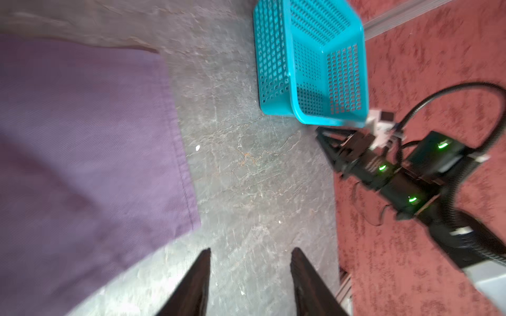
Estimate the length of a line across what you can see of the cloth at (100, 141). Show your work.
Physical size ≈ 23.9 cm
Edge pixels: (100, 48), (100, 287)
Size in pixels = 287 − 48 = 239 px
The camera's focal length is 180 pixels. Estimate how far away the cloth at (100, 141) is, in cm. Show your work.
Distance from the camera = focal length × physical size ÷ size in pixels = 180 × 23.9 ÷ 239 = 18.0 cm
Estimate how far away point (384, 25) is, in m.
0.493
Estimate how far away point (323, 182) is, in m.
0.517
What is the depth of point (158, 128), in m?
0.228
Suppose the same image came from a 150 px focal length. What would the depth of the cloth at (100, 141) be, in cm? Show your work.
Distance from the camera = focal length × physical size ÷ size in pixels = 150 × 23.9 ÷ 239 = 15.0 cm
